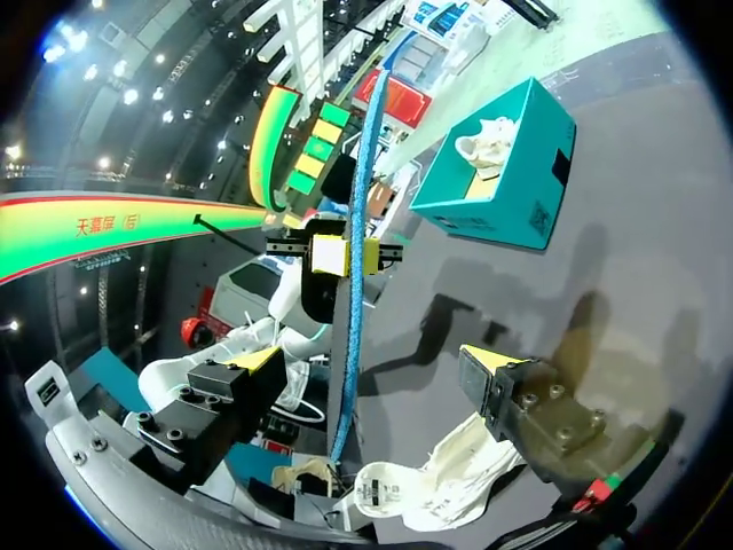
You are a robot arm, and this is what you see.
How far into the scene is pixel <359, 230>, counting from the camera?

Its depth is about 12.1 centimeters.

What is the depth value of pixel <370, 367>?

73.3 centimeters.

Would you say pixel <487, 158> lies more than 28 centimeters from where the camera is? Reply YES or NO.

YES

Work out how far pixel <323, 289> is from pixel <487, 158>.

roughly 46.7 centimeters

